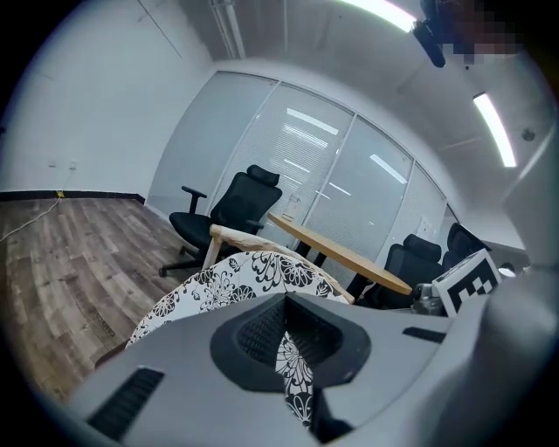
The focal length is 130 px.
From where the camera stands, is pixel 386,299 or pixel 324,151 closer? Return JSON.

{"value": "pixel 386,299"}

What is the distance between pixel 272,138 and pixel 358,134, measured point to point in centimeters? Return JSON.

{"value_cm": 103}

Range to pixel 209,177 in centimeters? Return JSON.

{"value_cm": 135}

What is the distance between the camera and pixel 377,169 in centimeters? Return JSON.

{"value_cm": 129}

